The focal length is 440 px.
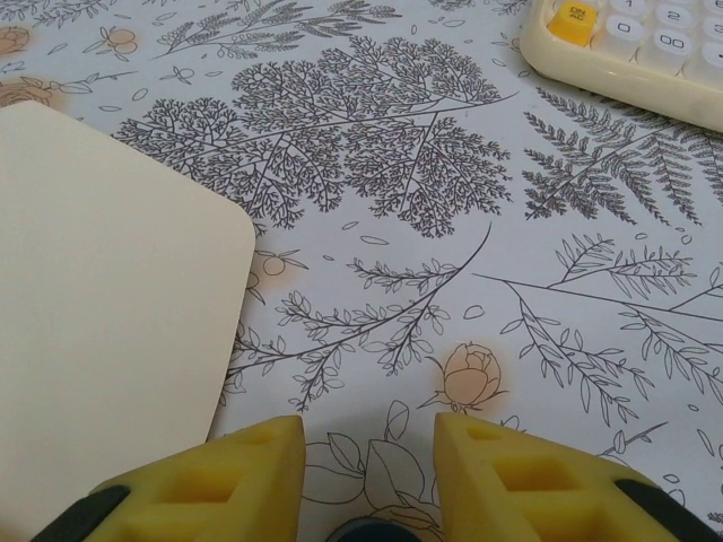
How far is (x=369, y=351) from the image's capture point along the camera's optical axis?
0.414 feet

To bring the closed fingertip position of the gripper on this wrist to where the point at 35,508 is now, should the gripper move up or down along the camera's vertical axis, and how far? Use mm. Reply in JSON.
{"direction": "down", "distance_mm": 19}

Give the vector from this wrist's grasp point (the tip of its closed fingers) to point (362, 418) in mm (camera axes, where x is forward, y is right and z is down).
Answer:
(24, -2, 4)

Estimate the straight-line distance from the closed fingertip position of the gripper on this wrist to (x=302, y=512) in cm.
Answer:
3.0

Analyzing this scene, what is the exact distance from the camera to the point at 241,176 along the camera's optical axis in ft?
0.501

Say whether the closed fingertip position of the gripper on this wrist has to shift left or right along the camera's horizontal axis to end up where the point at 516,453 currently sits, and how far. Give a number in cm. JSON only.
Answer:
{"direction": "right", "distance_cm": 2.4}

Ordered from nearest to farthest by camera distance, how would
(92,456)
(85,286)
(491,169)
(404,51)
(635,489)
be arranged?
(635,489) < (92,456) < (85,286) < (491,169) < (404,51)

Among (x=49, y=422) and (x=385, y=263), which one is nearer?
(x=49, y=422)

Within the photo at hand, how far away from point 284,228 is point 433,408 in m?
0.072

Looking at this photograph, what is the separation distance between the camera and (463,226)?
150 mm

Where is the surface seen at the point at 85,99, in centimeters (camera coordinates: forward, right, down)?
(16.5, -10.6, -6.5)

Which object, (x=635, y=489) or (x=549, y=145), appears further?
(x=549, y=145)

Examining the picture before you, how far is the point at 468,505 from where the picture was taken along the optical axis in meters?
0.070

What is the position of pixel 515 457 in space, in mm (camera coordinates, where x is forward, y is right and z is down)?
(72, 25, 31)

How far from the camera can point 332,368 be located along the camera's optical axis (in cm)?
12.3

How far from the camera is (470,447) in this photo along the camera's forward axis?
0.246 feet

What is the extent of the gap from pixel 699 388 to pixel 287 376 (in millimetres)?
121

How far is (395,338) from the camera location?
5.07 inches

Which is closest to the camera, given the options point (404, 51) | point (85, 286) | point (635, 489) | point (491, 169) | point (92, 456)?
point (635, 489)

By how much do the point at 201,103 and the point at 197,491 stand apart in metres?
0.144

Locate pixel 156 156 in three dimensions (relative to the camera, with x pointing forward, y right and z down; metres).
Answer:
(0.154, -0.073, -0.040)

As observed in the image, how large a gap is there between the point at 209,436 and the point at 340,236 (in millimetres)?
70

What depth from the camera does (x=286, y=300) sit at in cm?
13.2

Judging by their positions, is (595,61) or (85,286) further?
(595,61)

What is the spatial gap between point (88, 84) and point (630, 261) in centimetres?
21.0

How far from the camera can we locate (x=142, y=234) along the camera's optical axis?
0.446 feet
